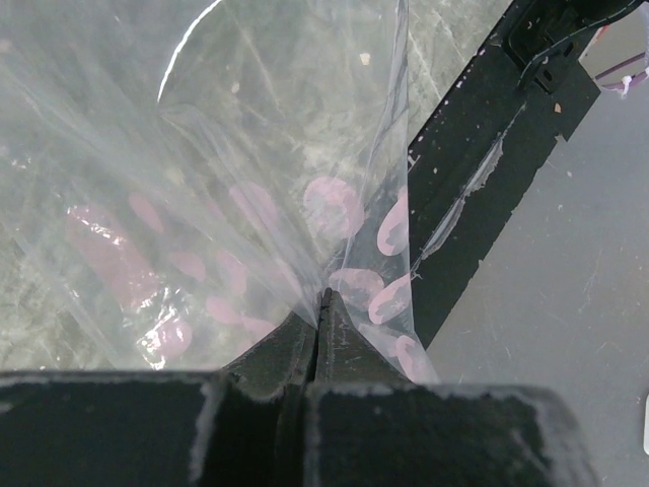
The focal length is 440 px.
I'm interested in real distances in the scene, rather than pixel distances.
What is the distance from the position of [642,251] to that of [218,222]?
0.434 metres

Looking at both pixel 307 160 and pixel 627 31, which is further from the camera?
pixel 627 31

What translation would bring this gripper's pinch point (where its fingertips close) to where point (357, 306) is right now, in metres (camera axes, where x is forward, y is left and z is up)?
(0.207, -0.027, -0.033)

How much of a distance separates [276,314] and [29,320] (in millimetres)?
164

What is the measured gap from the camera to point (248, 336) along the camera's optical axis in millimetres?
335

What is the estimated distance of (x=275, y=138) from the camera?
333 mm

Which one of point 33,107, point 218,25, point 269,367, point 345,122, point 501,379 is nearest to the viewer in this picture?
point 269,367

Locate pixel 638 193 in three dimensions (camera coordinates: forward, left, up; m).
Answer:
(0.440, -0.328, 0.053)

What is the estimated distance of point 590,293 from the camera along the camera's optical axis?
0.429 metres

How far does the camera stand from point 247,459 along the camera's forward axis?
0.153 feet

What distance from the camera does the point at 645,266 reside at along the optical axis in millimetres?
450

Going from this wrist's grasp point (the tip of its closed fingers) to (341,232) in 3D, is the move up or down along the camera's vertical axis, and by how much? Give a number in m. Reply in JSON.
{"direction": "up", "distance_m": 0.027}

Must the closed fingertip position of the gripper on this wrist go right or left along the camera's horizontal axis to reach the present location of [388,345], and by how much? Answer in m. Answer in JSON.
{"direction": "right", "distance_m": 0.054}

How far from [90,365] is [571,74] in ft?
1.562

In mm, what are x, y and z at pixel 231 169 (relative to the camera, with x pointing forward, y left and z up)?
(325, 68, 54)

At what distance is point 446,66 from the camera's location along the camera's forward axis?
371 millimetres

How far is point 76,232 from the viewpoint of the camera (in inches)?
11.76

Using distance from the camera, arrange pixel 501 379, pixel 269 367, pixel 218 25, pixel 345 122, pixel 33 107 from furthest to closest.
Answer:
pixel 501 379 → pixel 345 122 → pixel 218 25 → pixel 33 107 → pixel 269 367

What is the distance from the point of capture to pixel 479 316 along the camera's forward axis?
1.282ft

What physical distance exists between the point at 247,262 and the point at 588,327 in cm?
34.8

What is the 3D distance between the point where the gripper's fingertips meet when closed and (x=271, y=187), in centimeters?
19.9

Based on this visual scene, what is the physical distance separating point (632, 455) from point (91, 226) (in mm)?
576

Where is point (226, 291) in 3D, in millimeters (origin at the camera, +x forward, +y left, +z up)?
(329, 72, -36)

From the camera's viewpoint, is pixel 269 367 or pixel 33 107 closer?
pixel 269 367

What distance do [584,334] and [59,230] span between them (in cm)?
47.0

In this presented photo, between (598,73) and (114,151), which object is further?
(598,73)

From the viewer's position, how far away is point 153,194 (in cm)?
31.1
